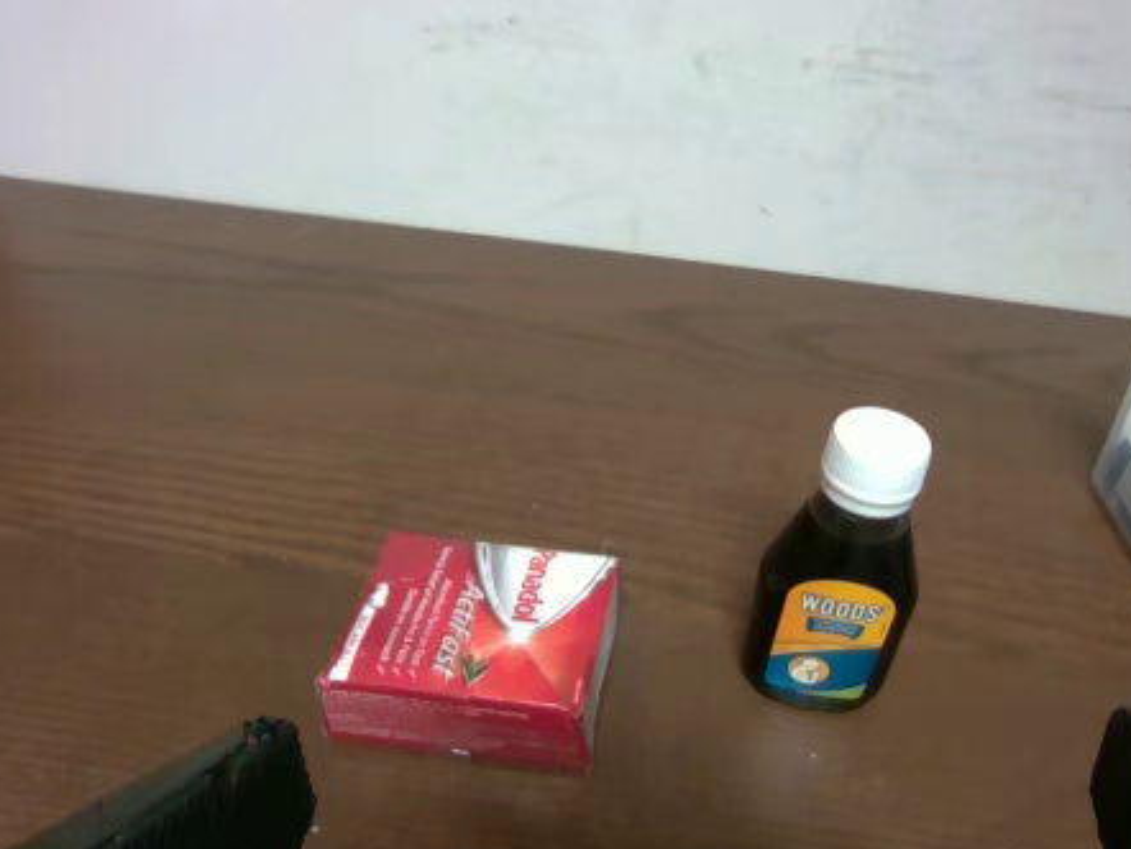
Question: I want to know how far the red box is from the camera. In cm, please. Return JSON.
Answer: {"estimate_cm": 26.1}

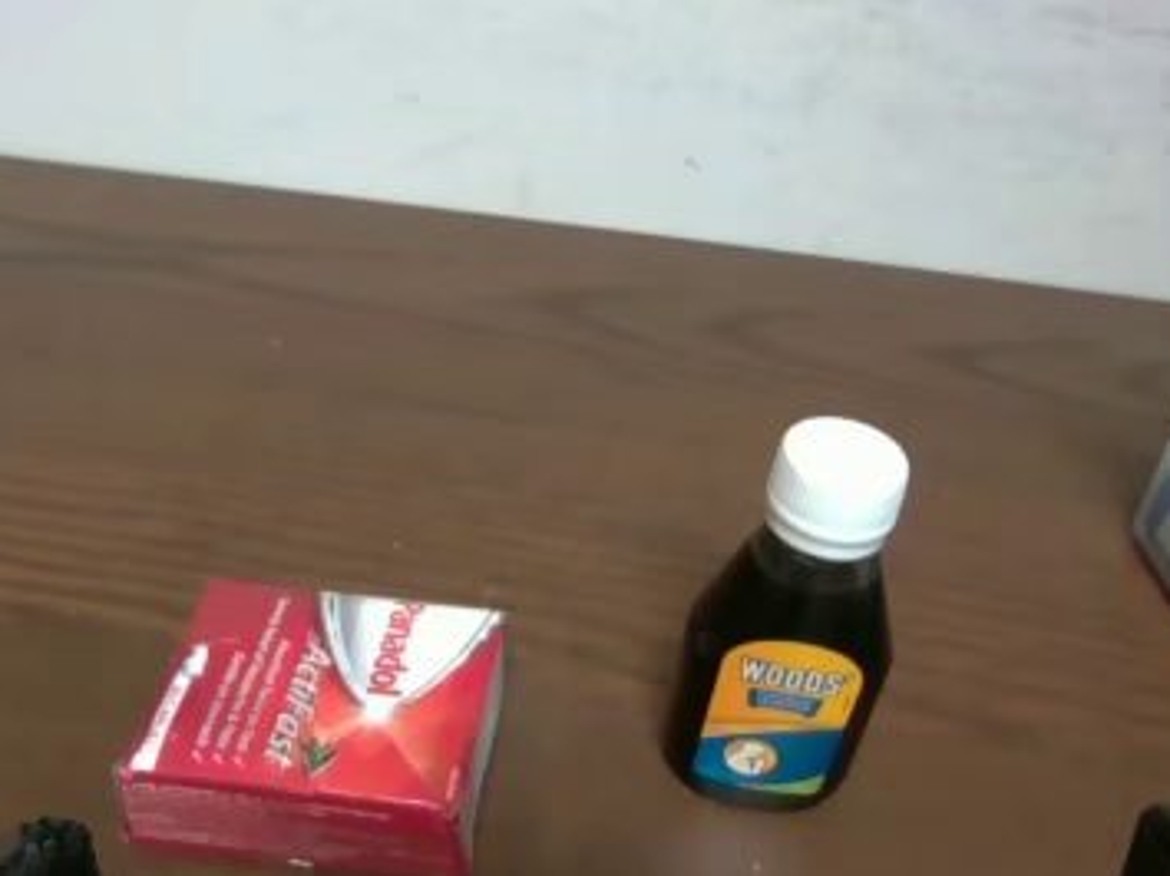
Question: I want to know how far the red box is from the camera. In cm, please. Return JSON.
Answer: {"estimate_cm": 26.1}

